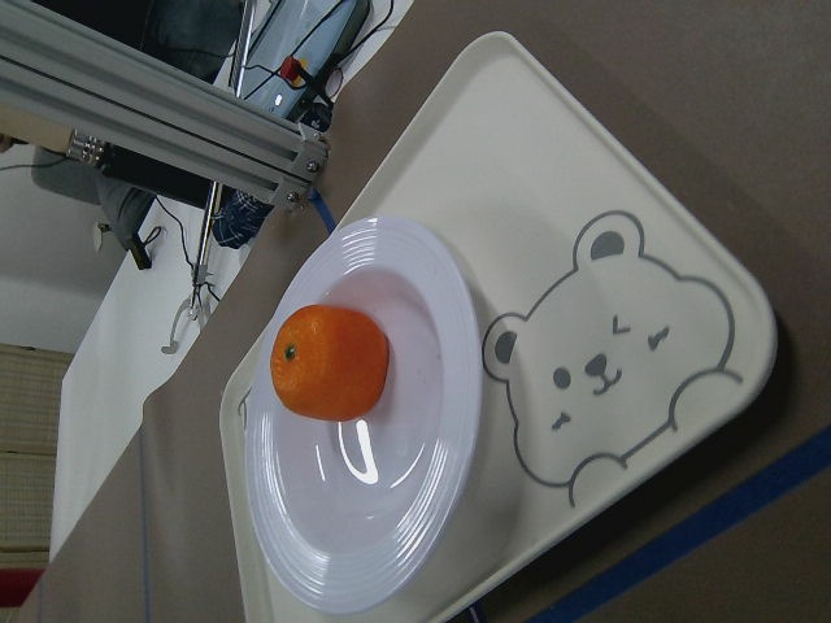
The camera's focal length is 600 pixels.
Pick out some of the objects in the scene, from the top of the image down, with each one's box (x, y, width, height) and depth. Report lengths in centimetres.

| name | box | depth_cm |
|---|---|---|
| white bear tray | [222, 34, 553, 588] | 25.8 |
| white plate | [245, 218, 238, 396] | 37.0 |

